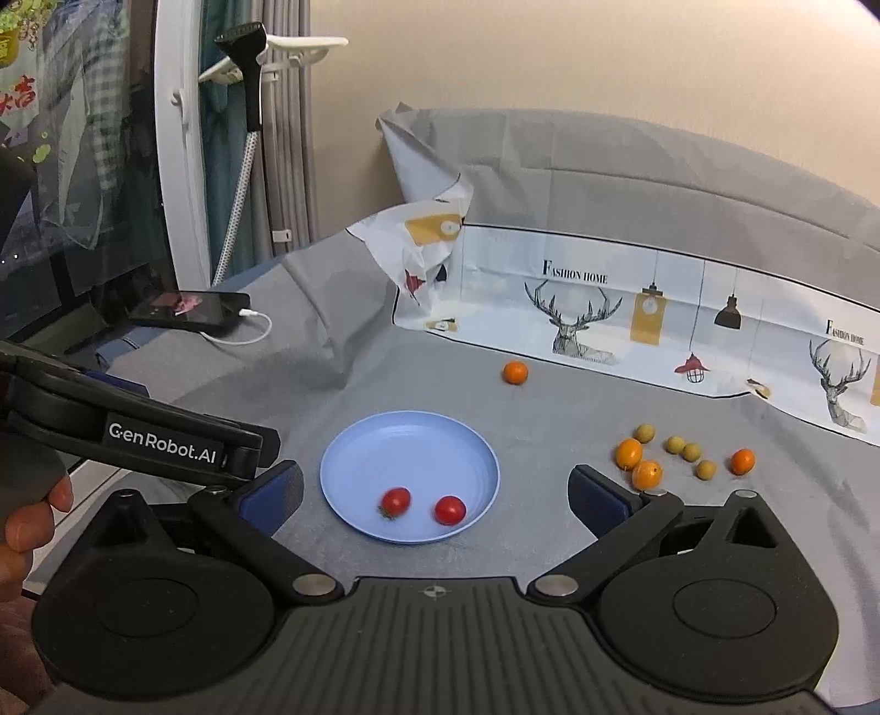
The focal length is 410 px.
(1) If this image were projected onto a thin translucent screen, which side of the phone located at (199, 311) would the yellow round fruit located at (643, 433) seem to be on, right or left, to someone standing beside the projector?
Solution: right
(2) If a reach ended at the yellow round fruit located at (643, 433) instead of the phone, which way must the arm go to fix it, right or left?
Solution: left
